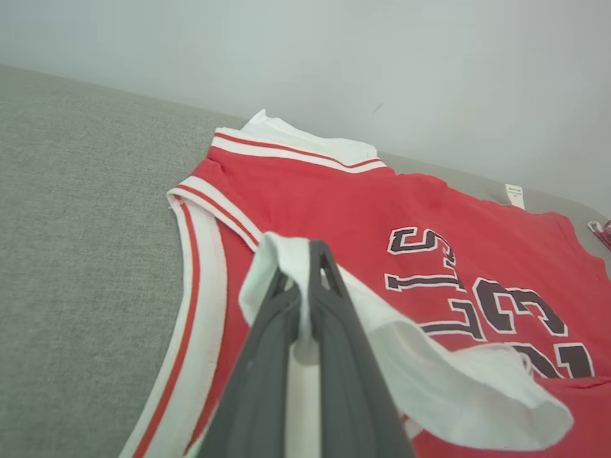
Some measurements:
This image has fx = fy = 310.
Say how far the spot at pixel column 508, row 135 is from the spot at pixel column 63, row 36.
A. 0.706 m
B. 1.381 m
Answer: A
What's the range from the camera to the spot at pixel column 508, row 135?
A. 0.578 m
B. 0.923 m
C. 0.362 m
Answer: A
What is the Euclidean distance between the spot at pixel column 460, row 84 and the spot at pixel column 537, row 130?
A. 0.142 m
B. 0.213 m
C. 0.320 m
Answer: B
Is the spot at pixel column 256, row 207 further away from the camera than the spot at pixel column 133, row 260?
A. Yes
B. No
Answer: A
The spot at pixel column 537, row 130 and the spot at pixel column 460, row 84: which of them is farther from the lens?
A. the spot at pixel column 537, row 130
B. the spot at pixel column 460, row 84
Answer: A
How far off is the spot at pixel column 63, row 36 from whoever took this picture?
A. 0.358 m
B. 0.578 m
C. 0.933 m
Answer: A
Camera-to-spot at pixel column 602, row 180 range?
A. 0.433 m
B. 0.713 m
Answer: B
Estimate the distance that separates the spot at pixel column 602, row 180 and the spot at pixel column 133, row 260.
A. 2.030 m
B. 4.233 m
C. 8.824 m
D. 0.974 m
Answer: D
